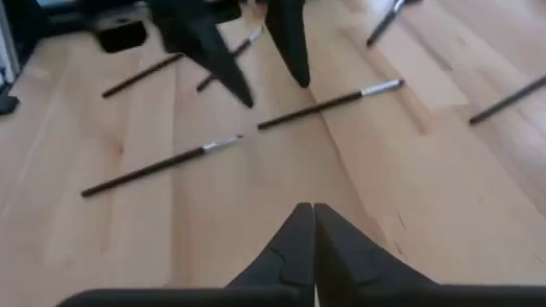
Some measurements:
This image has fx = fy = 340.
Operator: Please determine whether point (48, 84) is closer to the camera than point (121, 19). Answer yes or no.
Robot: No.
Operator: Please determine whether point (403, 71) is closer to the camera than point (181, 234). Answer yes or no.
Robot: No.
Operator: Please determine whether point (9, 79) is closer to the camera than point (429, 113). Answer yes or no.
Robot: No.
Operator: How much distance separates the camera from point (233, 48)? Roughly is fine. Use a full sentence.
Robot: In camera coordinates, point (233, 48) has a depth of 16 inches.
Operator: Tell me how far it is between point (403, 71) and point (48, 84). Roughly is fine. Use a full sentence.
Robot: The actual distance between point (403, 71) and point (48, 84) is close to 16 inches.
